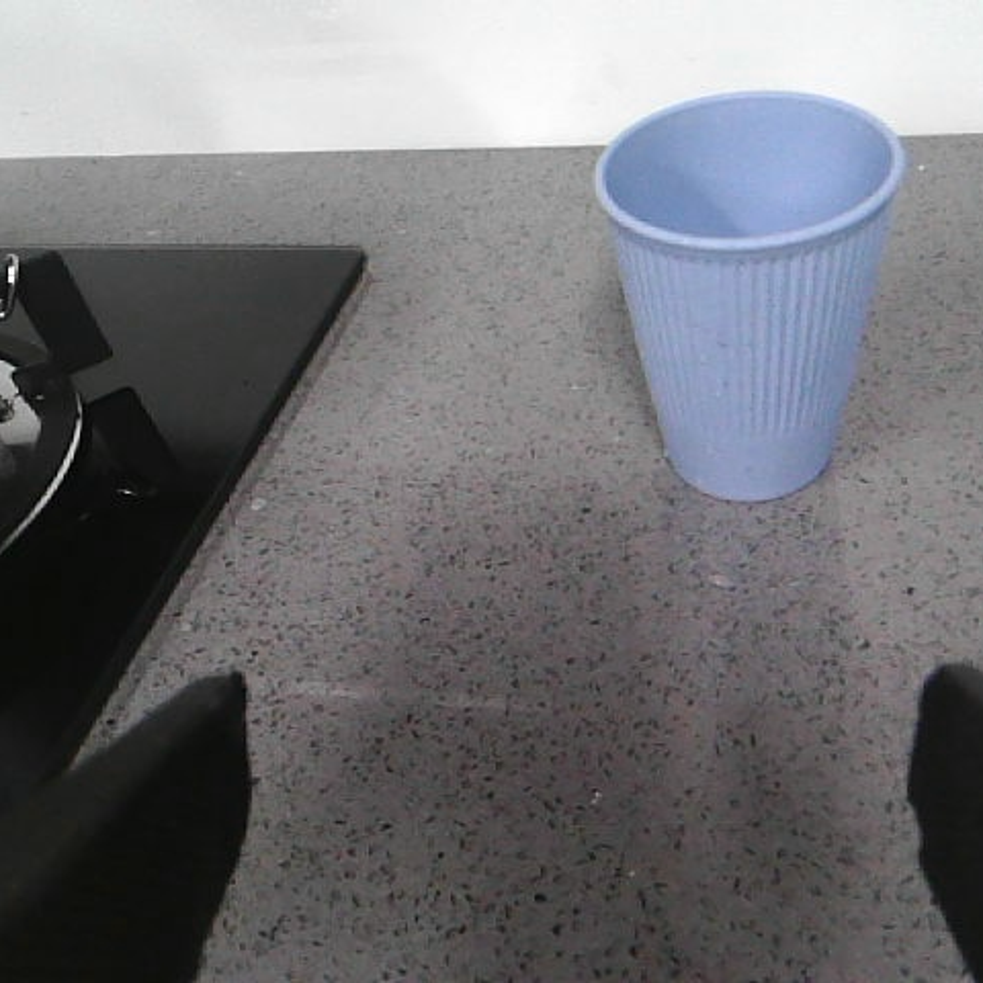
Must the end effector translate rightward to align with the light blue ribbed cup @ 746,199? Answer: yes
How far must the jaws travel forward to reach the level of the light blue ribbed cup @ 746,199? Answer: around 22.5 cm
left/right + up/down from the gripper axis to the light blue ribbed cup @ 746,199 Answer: right 5.1 cm, up 4.0 cm
